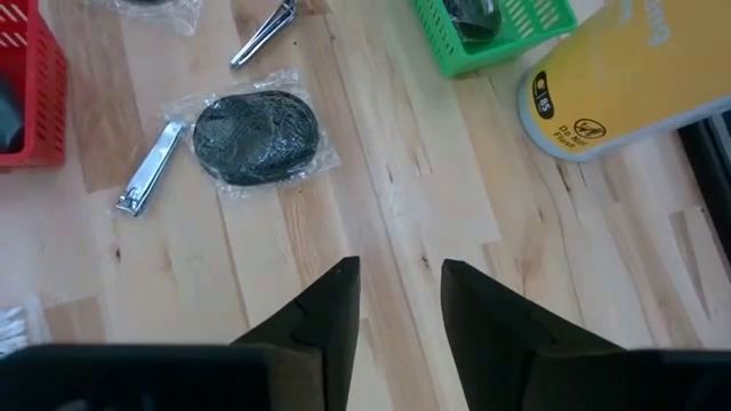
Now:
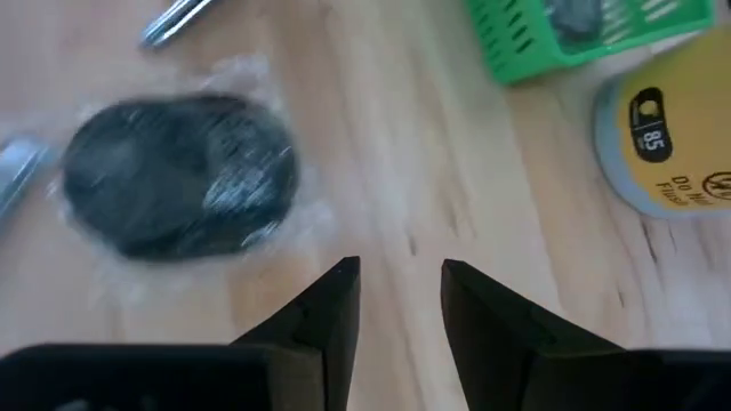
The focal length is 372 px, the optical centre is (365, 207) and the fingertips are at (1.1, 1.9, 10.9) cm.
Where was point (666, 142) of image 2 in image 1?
[550, 104]
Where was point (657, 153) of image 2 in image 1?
[548, 113]
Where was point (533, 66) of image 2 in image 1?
[456, 63]
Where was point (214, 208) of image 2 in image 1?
[272, 154]
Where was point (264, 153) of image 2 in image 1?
[299, 122]
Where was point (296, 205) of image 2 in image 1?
[318, 152]
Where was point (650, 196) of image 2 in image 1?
[554, 144]
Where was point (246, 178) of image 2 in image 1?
[289, 136]
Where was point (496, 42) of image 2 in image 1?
[439, 50]
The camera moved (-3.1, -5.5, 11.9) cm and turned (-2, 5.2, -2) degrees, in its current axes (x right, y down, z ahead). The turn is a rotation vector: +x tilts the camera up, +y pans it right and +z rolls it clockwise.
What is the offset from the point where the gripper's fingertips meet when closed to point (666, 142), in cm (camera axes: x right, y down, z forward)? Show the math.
In image 1: (550, 104)
Lens distortion: small
Without the rotation = (550, 104) rotated by (2, -5.2, 2) degrees = (515, 100)
Parallax in x = 515 - 666 = -151 px
Pixels from centre = 515 - 365 = 150 px
Depth = (focal length · move right - pixels from centre · move ahead) / parallax = (372 · (-3.1) - 150 · 11.9) / (-151) = (-1153.2 - 1785) / (-151) = -2938.2 / (-151) = 19.5 cm
Right of the camera ≈ 16.0 cm
Down from the camera ≈ -3.4 cm
From the fingertips = (right, down, depth) - fingertips = (16.0, -3.4, 19.5) - (1.1, 1.9, 10.9) = (14.9, -5.3, 8.6) cm
Between the fingers? no
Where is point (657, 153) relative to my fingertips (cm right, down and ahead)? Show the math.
In image 1: (548, 113)
Lens distortion: small
Without the rotation = (548, 113) rotated by (2, -5.2, 2) degrees = (512, 109)
Parallax in x = 512 - 657 = -145 px
Pixels from centre = 512 - 365 = 147 px
Depth = (focal length · move right - pixels from centre · move ahead) / parallax = (372 · (-3.1) - 147 · 11.9) / (-145) = (-1153.2 - 1749.3) / (-145) = -2902.5 / (-145) = 20.0 cm
Right of the camera ≈ 15.9 cm
Down from the camera ≈ -2.9 cm
From the fingertips = (right, down, depth) - fingertips = (15.9, -2.9, 20.0) - (1.1, 1.9, 10.9) = (14.8, -4.8, 9.1) cm
Between the fingers? no
